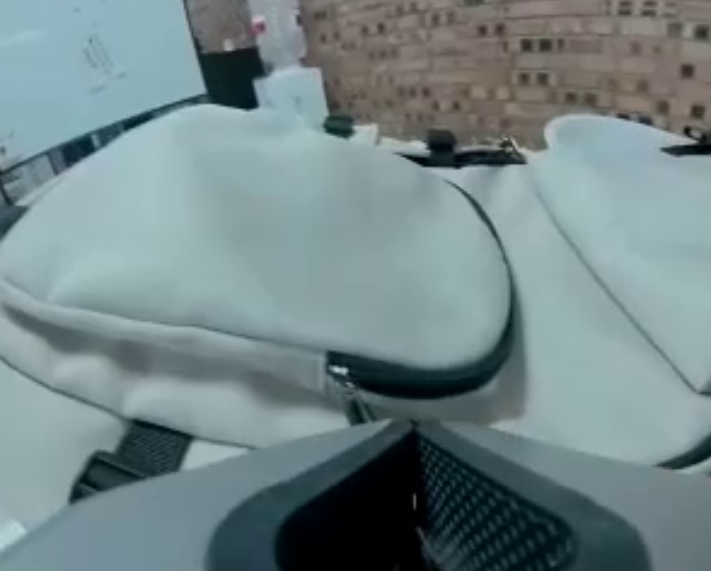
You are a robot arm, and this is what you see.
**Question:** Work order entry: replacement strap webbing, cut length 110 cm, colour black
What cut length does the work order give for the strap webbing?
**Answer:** 110 cm

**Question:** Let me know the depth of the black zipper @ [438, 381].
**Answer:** 14.4 cm.

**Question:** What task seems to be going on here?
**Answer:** Possibly handling or unzipping a bag

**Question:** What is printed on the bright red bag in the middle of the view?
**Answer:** The bag in the middle is pale white or grey rather than red, and no print is visible on it.

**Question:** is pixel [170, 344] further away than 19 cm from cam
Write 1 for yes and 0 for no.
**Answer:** 0

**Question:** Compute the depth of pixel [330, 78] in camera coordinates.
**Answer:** 179.1 cm.

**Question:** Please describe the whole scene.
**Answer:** A pale fabric bag with rounded pockets and dark zippers fills most of the view, with a black strap and buckle at the lower left. Part of a grey and black gripper shows at the bottom edge. Behind the bag are a tan wall or surface with a small brick or tile pattern, a pale panel at the upper left, and what looks like a clear bottle.

